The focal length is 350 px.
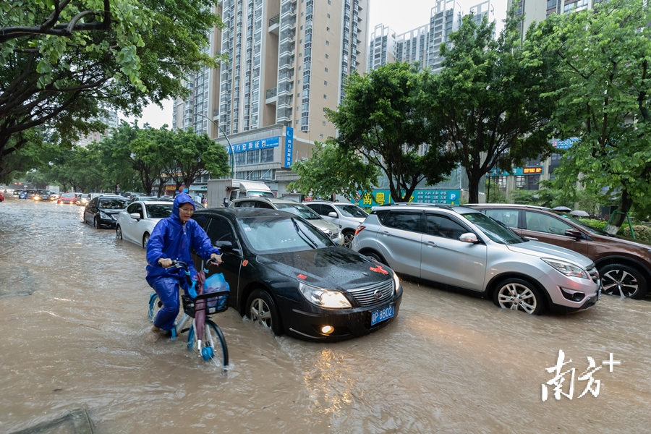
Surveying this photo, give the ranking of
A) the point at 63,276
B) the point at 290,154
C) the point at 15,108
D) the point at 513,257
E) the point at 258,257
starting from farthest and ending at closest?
the point at 290,154 > the point at 15,108 > the point at 63,276 > the point at 513,257 > the point at 258,257

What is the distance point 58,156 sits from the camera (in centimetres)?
3838

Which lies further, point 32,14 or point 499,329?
point 499,329

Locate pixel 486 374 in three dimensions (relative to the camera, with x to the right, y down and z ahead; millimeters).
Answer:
(1535, 1501, 3334)

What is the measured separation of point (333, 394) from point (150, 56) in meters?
9.76

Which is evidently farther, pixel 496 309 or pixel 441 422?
pixel 496 309

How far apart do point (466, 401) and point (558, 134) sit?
11.8 metres

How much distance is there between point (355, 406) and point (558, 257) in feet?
12.4

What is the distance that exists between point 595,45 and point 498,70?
3.26m

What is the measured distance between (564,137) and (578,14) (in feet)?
10.8

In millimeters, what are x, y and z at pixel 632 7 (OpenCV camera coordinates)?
(7558, -5154, 8602)

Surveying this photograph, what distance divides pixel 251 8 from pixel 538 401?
7046cm

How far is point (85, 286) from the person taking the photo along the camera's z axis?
19.5ft

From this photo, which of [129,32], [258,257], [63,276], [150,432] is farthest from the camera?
[63,276]

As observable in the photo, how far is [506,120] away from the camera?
12984mm

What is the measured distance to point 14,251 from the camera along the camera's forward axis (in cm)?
882

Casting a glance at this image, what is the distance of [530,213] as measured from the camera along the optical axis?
7.26 meters

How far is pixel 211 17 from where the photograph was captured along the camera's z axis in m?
10.6

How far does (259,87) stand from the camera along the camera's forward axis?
57.3 meters

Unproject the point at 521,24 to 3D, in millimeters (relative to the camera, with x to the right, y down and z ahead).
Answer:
(25025, -24472, 44531)

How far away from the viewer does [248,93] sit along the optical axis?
5994cm

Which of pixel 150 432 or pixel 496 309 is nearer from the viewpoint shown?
pixel 150 432

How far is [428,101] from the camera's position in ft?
40.7
